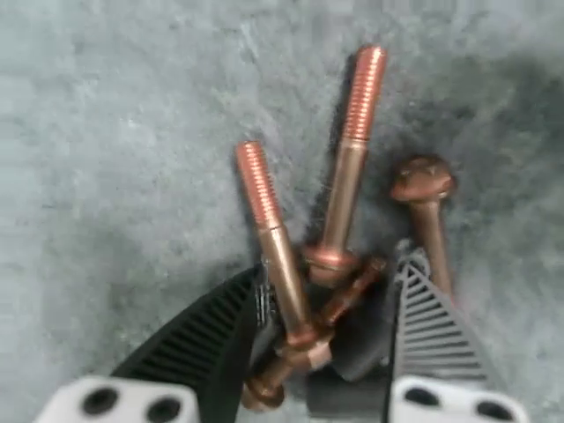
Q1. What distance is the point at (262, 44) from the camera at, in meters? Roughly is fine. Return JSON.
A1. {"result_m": 0.13}

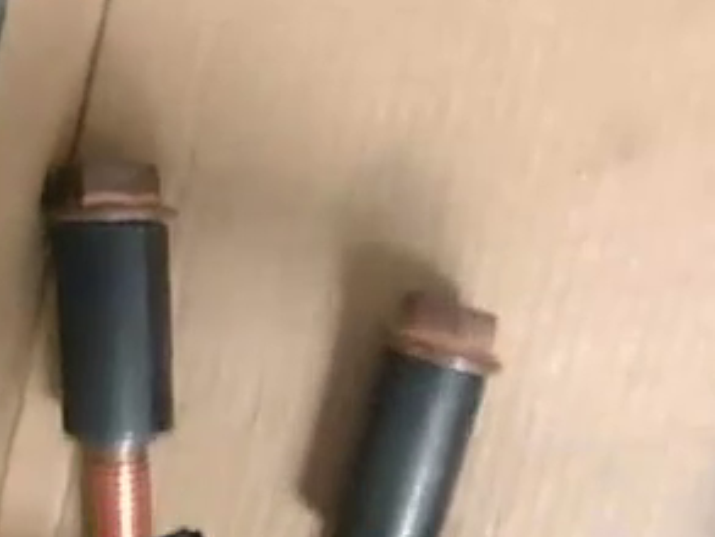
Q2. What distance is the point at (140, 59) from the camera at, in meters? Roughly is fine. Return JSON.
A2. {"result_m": 0.19}

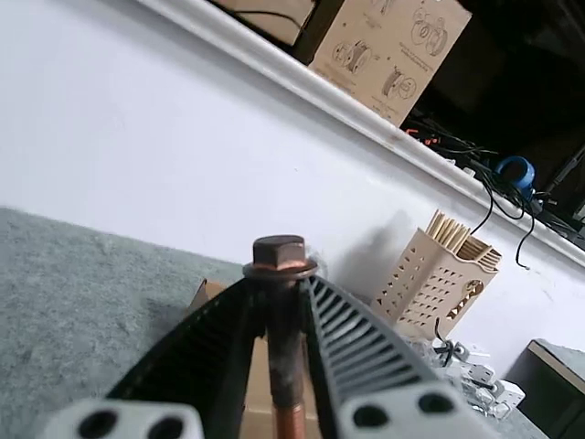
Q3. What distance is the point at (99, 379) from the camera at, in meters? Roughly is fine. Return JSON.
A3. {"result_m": 0.27}

